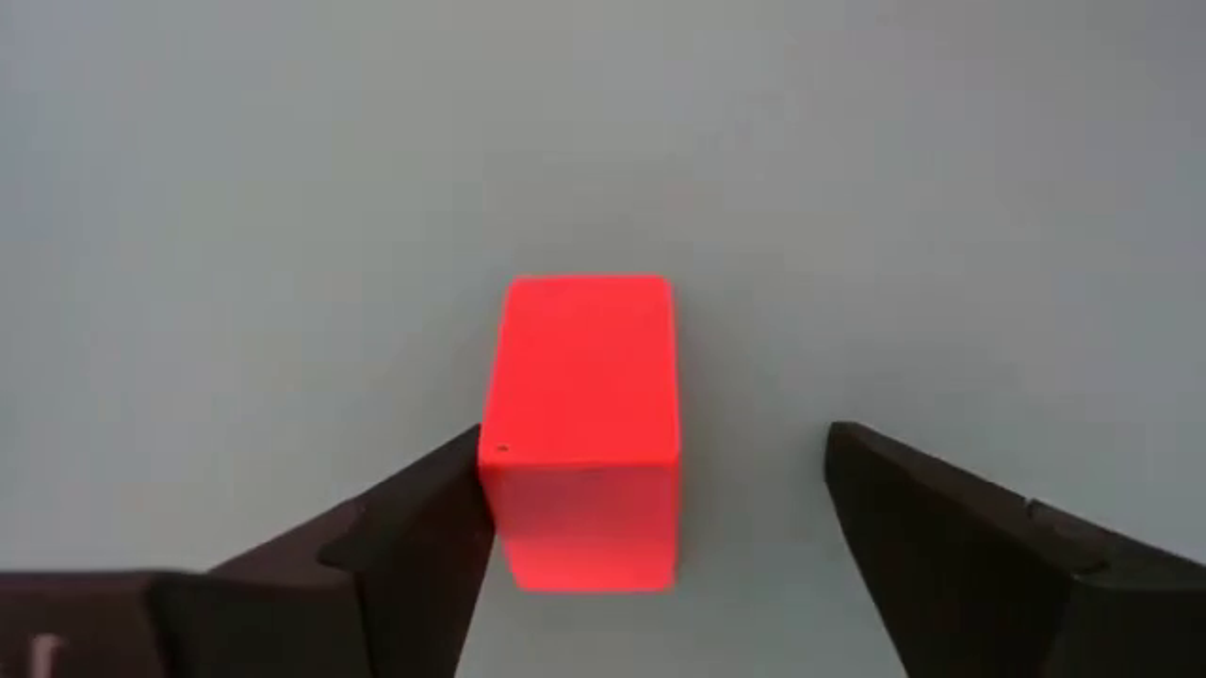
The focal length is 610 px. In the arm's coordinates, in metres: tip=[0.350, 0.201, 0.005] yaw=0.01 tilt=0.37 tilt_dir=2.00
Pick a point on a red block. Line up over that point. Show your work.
Red block: pixel (586, 407)
Spot straight below the gripper: (664, 444)
Error right in the picture: about -0.010 m
Error up in the picture: about 0.009 m
Picture right, in the arm's axes = (cos(yaw), sin(yaw)) = (cos(0.01), sin(0.01)) = (1.000, 0.010)
Picture up, in the arm's axes = (-sin(yaw), cos(yaw)) = (-0.010, 1.000)
Move = error right * picture right + error up * picture up = -0.010 * (1.000, 0.010) + 0.009 * (-0.010, 1.000) = (-0.010, 0.009) m
Goal = tip + move = (0.350, 0.201) + (-0.010, 0.009) = (0.340, 0.210) m
Length of the move = sqrt((-0.010)^2 + 0.009^2) = 0.013 m
Lined up before the move (within 0.02 m)? 0.013 < 0.02, so yes
